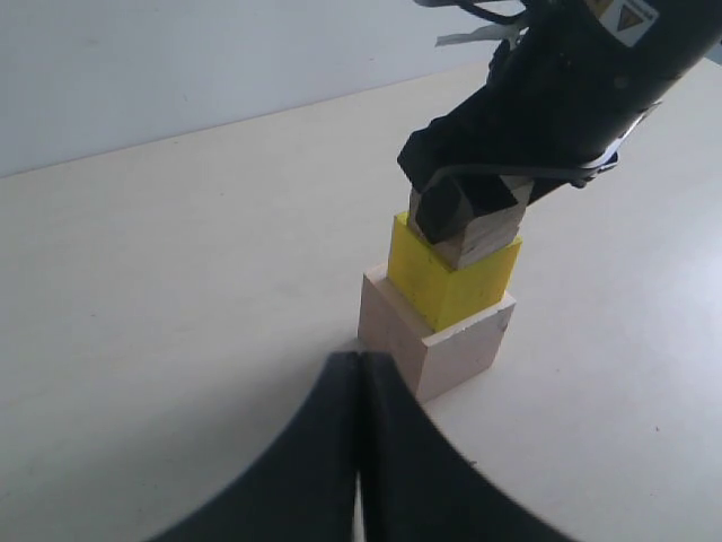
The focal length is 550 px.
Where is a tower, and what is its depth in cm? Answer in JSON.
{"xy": [442, 306], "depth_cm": 35.2}
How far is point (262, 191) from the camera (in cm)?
59.1
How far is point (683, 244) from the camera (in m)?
0.572
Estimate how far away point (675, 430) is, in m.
0.419
